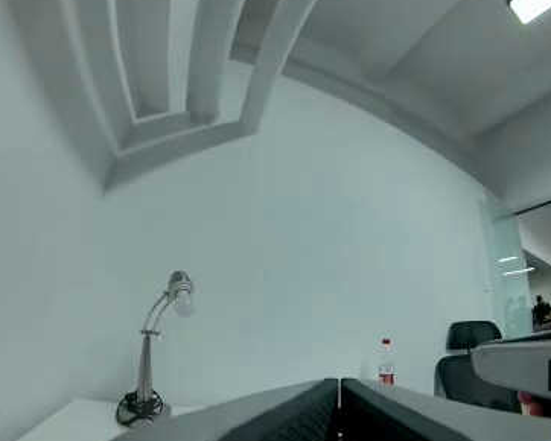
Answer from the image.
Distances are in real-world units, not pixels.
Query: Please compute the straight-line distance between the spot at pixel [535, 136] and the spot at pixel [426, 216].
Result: Close to 235 centimetres.
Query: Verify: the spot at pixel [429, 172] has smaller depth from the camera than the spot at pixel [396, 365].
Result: No
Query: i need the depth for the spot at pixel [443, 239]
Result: Roughly 125 centimetres from the viewpoint.
